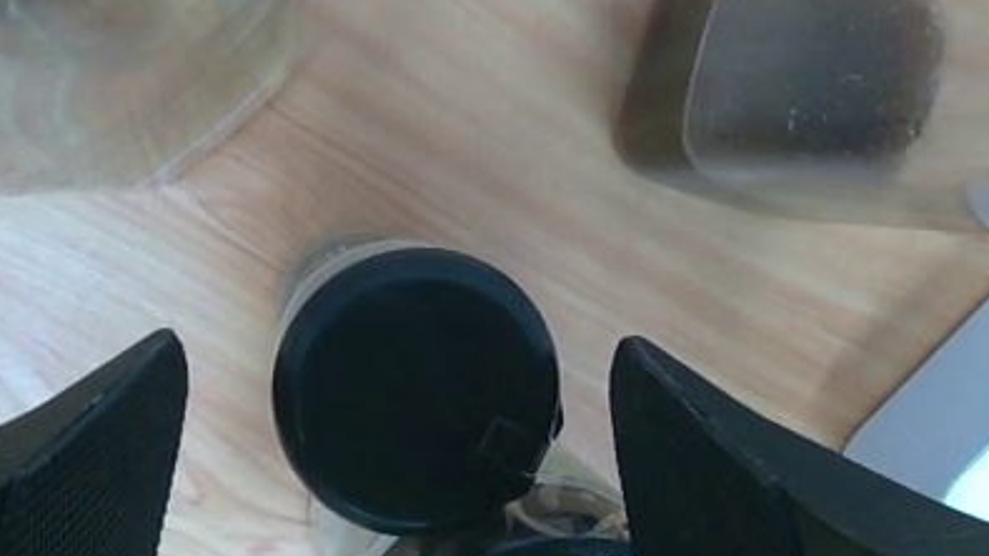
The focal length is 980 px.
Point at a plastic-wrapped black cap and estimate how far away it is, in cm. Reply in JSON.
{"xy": [416, 369], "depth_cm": 13.8}
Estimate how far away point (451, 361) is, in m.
0.138
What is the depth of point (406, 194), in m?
0.239
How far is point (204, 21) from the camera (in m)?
0.228
